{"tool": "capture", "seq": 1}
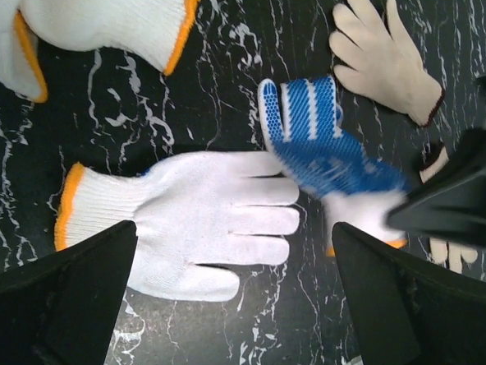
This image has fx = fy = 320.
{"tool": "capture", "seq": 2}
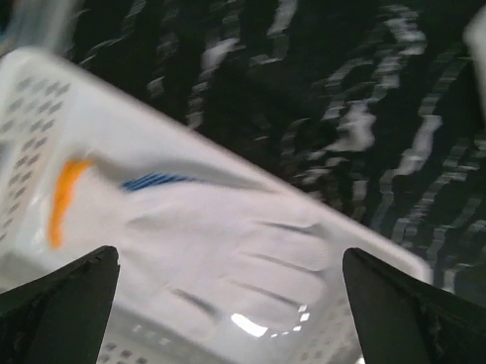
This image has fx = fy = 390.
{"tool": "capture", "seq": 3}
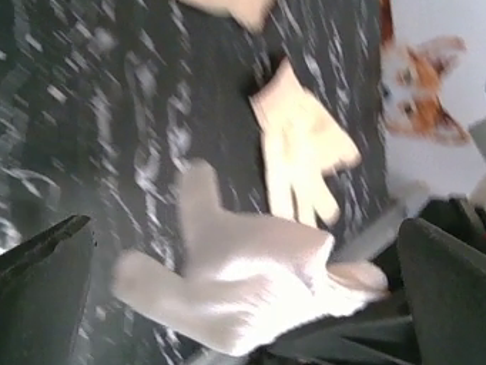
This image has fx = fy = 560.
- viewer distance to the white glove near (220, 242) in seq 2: 33 centimeters
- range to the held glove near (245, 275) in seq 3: 30 centimeters
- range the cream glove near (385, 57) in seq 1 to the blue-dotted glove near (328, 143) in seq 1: 18 centimeters
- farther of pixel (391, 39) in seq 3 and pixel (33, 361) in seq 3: Pixel (391, 39) in seq 3
